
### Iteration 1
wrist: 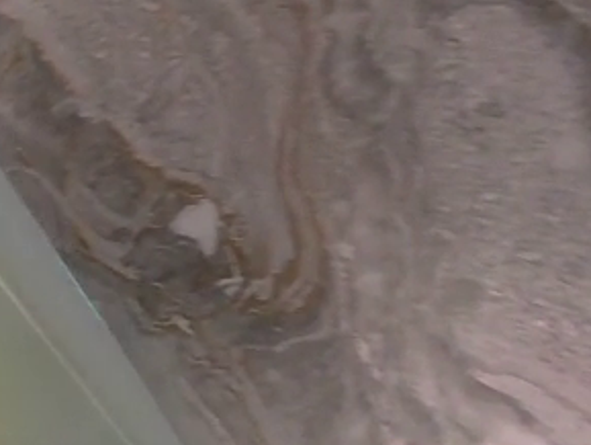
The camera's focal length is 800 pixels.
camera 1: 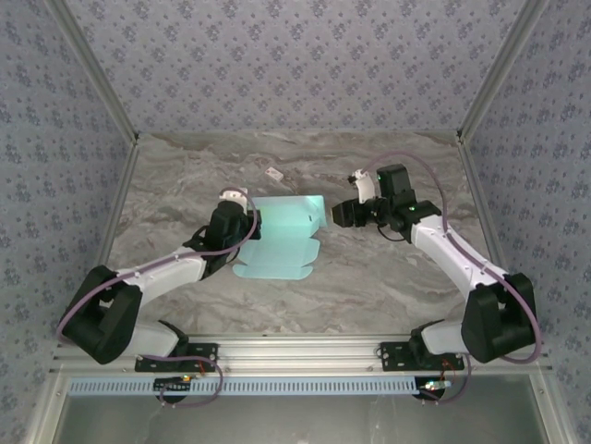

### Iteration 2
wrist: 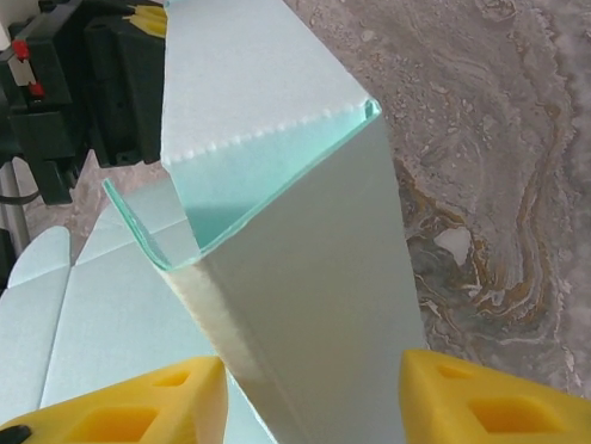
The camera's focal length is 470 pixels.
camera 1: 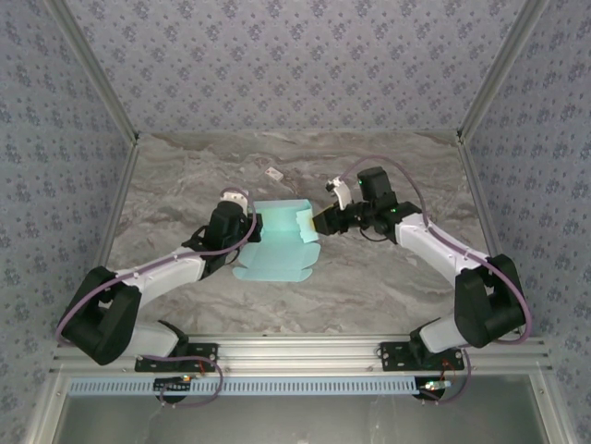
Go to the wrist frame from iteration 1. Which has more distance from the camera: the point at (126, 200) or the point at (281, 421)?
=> The point at (126, 200) sits farther back.
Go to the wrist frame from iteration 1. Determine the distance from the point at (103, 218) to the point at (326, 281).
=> My estimate is 0.097 meters.
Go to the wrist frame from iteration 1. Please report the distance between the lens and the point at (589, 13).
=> 0.270 meters, roughly.
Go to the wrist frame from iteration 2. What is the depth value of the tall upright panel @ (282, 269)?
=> Its depth is about 0.079 meters.
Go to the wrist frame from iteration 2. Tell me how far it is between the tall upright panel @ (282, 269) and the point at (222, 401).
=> It's about 0.034 meters.
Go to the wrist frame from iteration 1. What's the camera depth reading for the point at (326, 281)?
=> 0.274 meters.
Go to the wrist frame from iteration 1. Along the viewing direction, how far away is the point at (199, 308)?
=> Estimated at 0.286 meters.
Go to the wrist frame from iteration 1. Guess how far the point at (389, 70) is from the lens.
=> 0.289 meters.
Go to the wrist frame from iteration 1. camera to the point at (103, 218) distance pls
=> The point at (103, 218) sits about 0.312 meters away.
